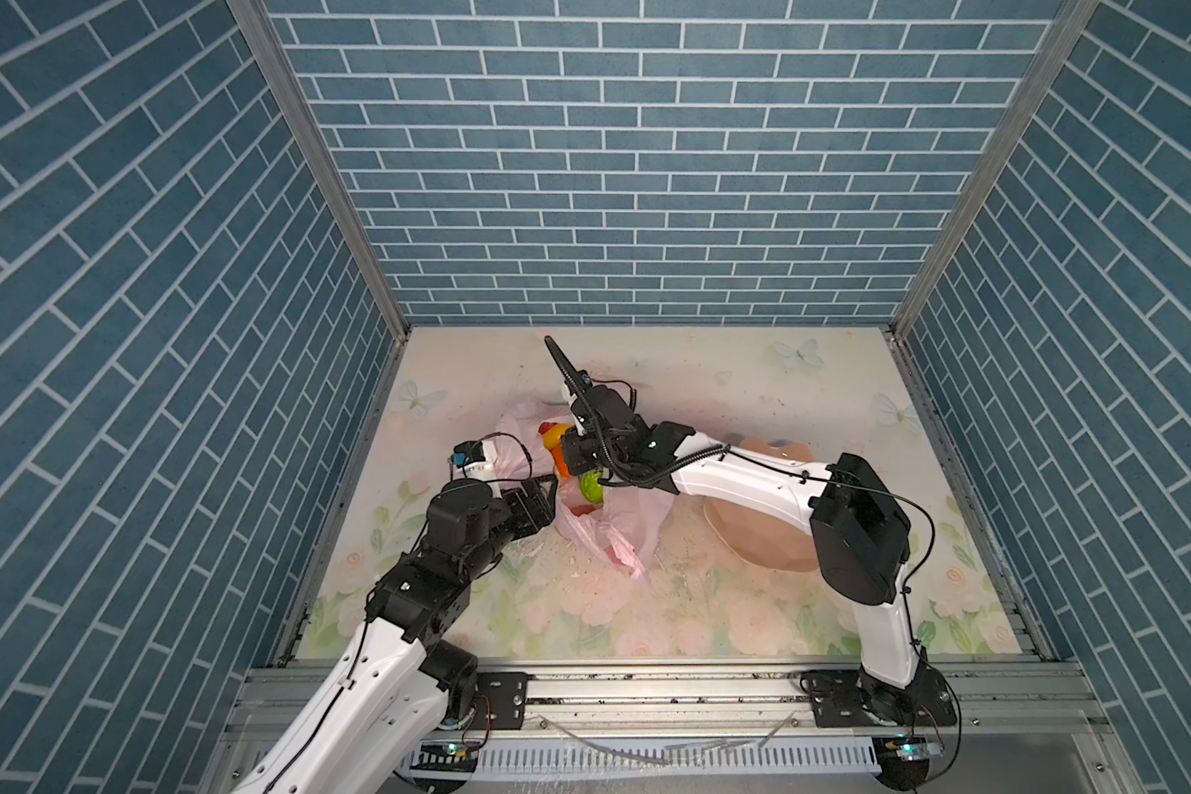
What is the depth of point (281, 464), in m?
0.847
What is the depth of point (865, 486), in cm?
50.9
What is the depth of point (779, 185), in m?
0.997
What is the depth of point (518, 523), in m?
0.692
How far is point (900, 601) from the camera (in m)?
0.569
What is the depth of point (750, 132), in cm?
91.3
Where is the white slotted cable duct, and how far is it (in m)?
(855, 757), 0.715 m
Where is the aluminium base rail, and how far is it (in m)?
(567, 703), 0.763 m
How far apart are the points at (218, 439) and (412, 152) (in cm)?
56.3
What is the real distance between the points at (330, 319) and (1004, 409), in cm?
124.5
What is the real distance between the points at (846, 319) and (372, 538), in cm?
111.4
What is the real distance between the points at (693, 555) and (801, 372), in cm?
49.7
